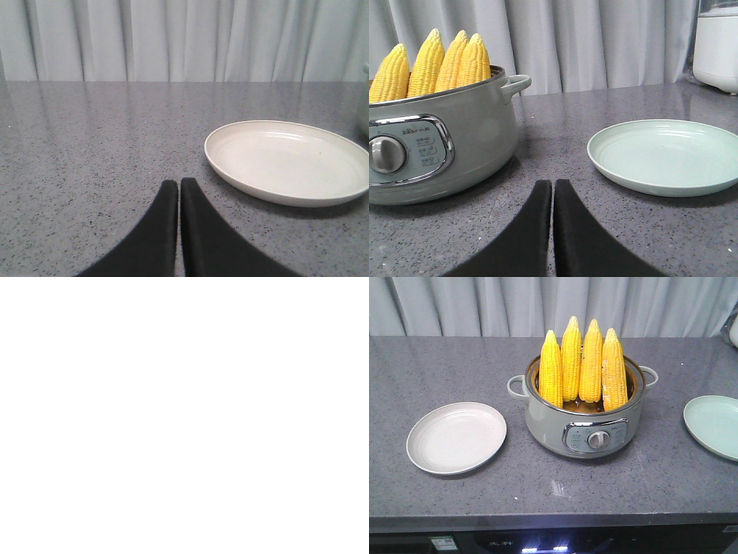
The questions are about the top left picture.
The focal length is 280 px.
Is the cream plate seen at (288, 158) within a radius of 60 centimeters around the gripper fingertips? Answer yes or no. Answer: Yes
